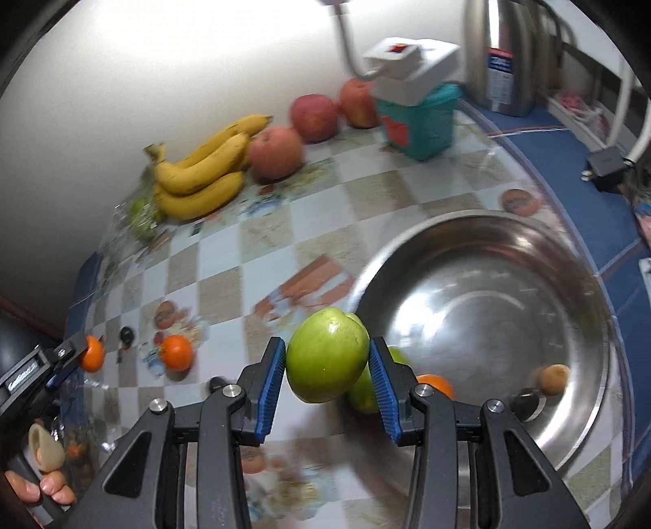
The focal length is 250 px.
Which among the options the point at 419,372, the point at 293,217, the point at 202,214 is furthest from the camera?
the point at 202,214

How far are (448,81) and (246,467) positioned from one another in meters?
0.446

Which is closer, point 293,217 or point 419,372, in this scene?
point 419,372

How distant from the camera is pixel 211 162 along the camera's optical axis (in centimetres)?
28.2

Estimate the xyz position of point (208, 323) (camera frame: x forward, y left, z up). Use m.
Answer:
(0.250, 0.126, -0.048)

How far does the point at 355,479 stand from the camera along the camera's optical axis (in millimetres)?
149

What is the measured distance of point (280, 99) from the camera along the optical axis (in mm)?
319

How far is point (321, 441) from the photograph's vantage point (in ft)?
0.560

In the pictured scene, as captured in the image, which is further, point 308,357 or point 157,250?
point 157,250

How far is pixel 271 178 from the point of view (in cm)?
30.1

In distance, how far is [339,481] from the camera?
151 mm

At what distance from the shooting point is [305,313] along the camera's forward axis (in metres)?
0.221

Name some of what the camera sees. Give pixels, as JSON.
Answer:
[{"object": "steel bowl", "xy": [569, 260]}]

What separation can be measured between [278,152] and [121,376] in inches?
15.60

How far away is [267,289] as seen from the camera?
243 millimetres

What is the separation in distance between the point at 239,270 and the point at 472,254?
234 millimetres

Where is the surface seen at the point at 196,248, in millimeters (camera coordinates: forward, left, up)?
(304, 173, 43)

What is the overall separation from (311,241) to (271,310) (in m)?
0.078
